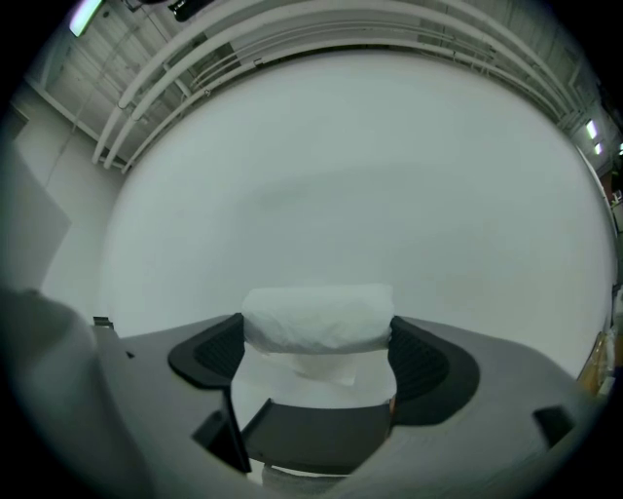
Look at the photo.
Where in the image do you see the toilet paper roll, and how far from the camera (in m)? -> x=316, y=317, 0.076 m
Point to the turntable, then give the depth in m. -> Not in this picture
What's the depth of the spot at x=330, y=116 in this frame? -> About 0.264 m
